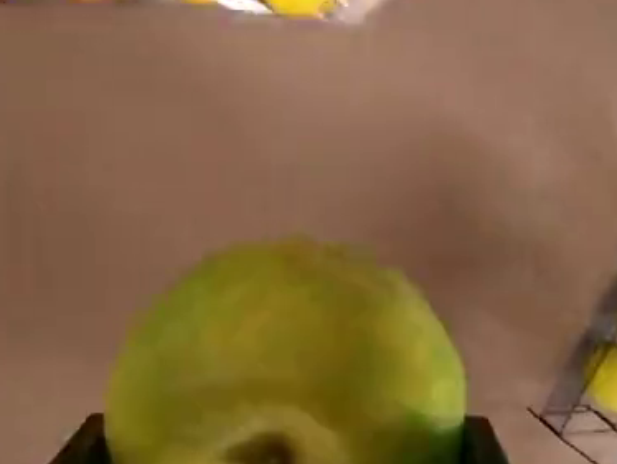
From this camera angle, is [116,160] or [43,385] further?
[43,385]

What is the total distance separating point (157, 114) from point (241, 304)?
0.42 m

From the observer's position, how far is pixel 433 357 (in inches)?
5.04

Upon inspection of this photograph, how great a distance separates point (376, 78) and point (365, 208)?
14.1cm

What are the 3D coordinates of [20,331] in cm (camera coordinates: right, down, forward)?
(-24.5, 8.4, 55.2)

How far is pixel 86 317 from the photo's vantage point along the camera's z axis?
577 mm

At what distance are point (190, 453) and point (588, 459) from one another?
4.358ft

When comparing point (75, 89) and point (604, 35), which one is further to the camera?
point (604, 35)

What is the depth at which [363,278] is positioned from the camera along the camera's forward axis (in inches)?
5.23

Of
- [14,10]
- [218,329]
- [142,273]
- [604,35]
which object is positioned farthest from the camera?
[604,35]

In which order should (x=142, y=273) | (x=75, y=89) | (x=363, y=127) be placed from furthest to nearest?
1. (x=363, y=127)
2. (x=142, y=273)
3. (x=75, y=89)

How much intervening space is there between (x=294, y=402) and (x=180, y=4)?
43.3 centimetres

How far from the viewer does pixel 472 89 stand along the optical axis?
67.4 cm

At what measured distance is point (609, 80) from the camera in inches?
30.67

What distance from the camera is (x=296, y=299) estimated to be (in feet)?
0.41

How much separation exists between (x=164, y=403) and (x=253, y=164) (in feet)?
1.55

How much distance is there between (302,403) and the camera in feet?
0.38

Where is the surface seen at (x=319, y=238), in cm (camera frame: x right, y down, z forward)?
(1.2, 0.7, 66.5)

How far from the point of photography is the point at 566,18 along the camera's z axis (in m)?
0.69

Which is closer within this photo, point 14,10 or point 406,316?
point 406,316

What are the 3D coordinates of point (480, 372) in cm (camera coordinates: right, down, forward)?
(25.3, 20.5, 93.3)

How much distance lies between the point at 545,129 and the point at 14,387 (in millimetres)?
633

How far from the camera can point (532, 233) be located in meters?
0.84
